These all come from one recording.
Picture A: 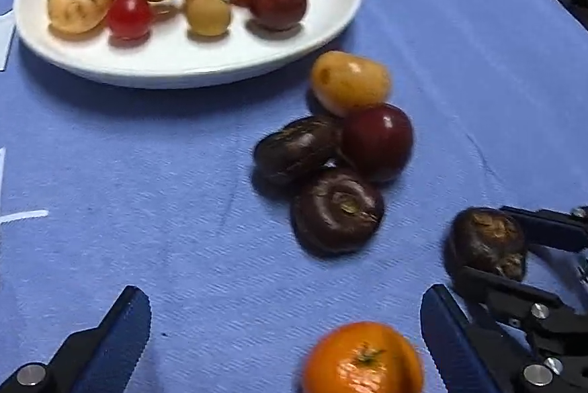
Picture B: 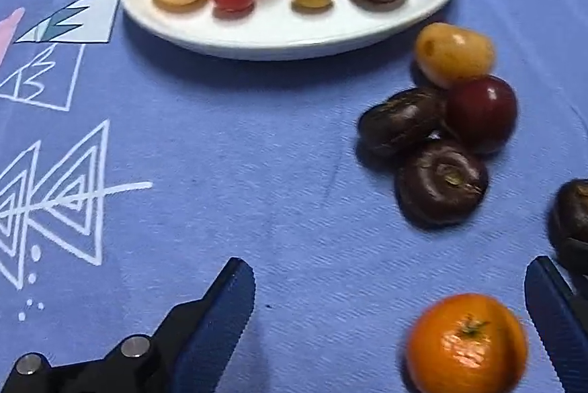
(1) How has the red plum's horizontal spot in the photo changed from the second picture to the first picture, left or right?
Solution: left
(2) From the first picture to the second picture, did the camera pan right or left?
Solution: left
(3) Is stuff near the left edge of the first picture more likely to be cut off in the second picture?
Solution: no
